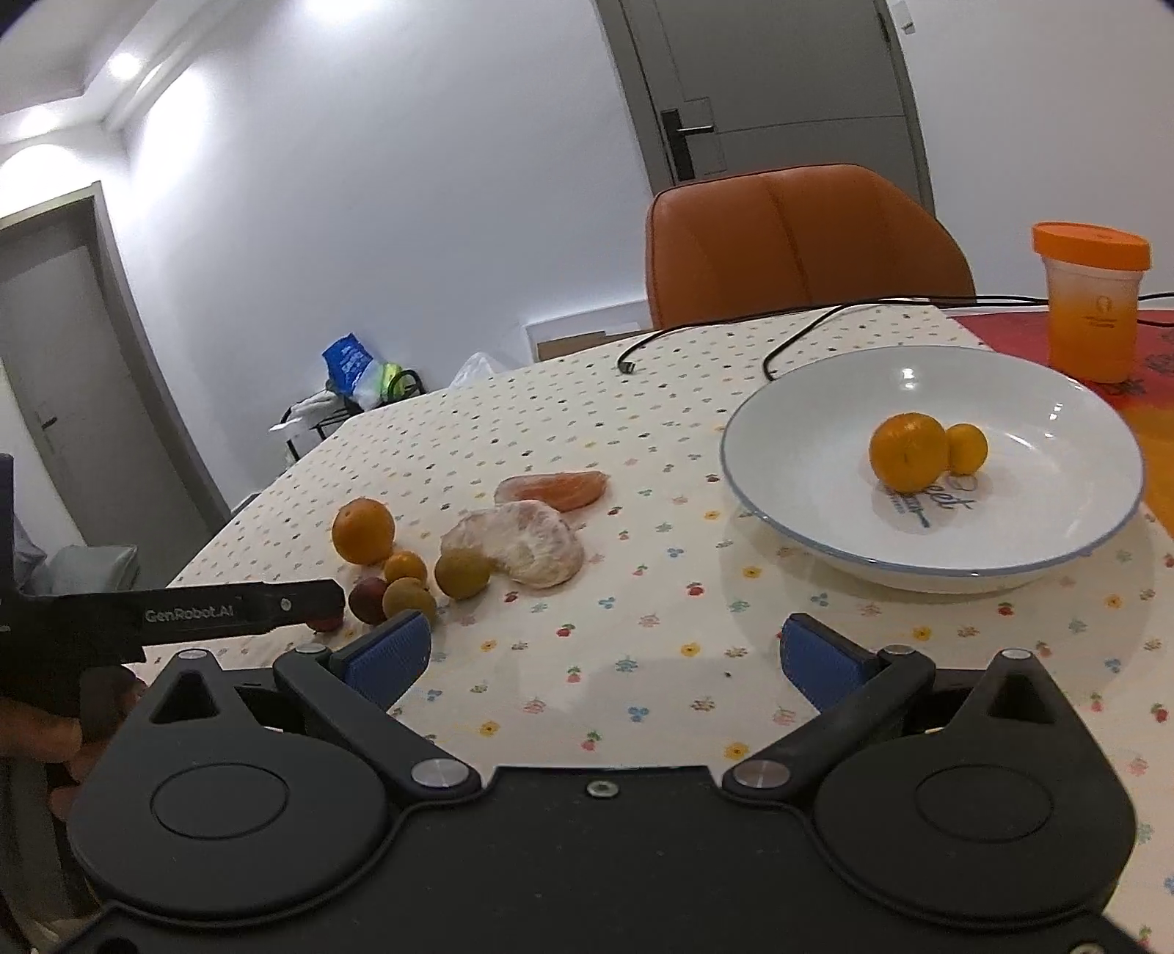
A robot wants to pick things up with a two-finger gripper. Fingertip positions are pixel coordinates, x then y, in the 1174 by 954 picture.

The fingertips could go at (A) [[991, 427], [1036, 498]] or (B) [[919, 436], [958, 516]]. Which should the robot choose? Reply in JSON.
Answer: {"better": "B", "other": "misses"}

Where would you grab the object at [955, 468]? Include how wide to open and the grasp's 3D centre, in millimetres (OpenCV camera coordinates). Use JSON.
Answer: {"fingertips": [[864, 494], [996, 455]], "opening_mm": 77, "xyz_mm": [155, -5, 223]}

